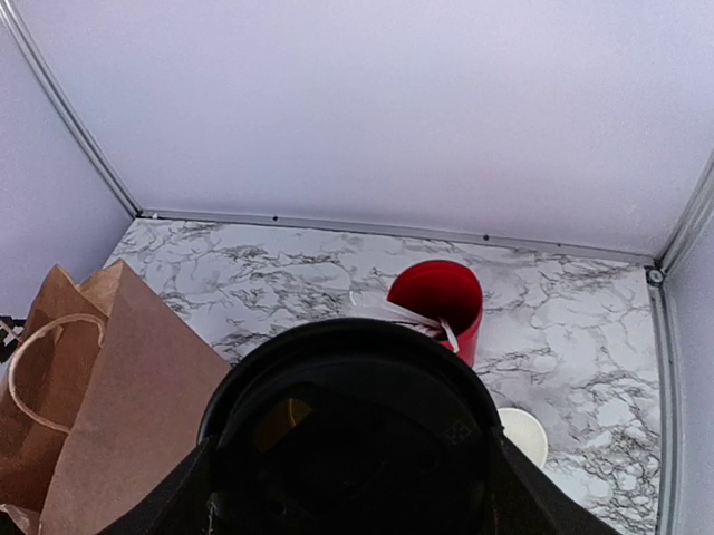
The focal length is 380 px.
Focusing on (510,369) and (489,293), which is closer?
(510,369)

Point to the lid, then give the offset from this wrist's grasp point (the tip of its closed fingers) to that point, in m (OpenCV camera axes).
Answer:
[351, 412], offset (0.000, -0.017, -0.009)

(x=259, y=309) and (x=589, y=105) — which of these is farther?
(x=259, y=309)

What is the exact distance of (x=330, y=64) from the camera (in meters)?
0.47

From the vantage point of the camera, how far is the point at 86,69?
0.57 metres

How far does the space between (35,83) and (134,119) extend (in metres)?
0.28

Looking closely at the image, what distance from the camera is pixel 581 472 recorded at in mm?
369

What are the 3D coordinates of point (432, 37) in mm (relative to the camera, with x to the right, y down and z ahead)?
(102, -274, 403)

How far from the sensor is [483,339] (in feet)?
1.69

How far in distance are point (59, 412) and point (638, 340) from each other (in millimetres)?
743

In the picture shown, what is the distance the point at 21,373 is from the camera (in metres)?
0.27

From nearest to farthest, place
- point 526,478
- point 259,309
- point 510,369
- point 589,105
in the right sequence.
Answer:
point 526,478, point 589,105, point 510,369, point 259,309

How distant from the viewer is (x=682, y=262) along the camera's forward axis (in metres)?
0.48

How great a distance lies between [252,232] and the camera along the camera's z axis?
0.74 meters

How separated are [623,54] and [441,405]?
0.48m

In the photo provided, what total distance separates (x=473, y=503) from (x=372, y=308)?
50.4 cm

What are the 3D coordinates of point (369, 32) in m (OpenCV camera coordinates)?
(0.028, -0.289, 0.422)

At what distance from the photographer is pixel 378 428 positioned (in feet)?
0.28
